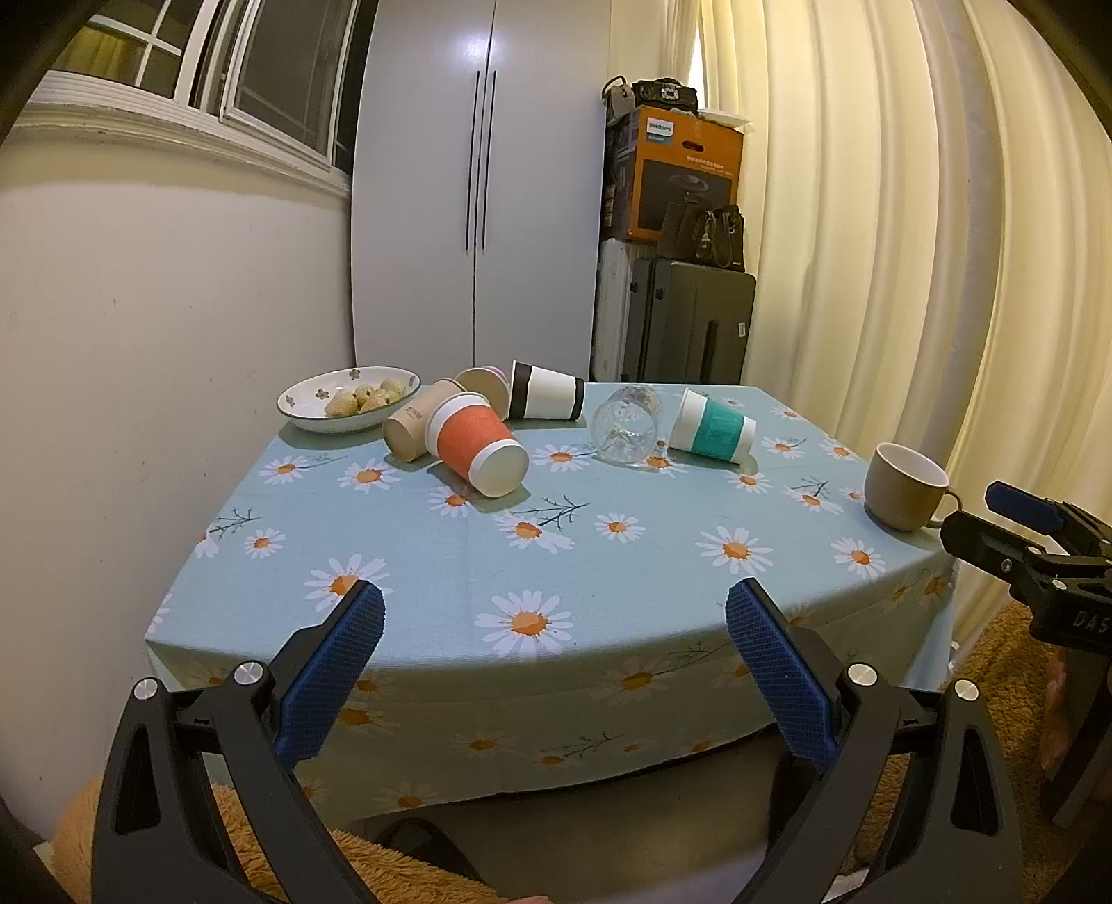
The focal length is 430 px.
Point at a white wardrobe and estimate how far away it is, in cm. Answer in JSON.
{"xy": [480, 188], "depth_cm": 139.7}
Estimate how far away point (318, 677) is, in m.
0.070
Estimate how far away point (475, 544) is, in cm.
32.5
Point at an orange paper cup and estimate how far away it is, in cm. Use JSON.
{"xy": [477, 450], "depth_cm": 36.2}
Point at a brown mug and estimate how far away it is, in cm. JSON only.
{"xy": [904, 485], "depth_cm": 32.6}
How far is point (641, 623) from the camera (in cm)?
26.3
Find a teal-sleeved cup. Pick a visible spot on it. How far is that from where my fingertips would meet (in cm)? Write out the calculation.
Where the fingertips would meet: pixel (557, 577), depth ≈ 13.1 cm
Teal-sleeved cup: pixel (713, 435), depth ≈ 44.8 cm
Forward = object depth − fingertip depth = 44.8 − 13.1 = 31.7 cm
Right of the fingertips ≈ 17.0 cm
Down from the fingertips ≈ -6.7 cm
Straight-line distance = √(forward² + right² + down²) = √(31.7² + 17.0² + (-6.7)²) = 36.6 cm
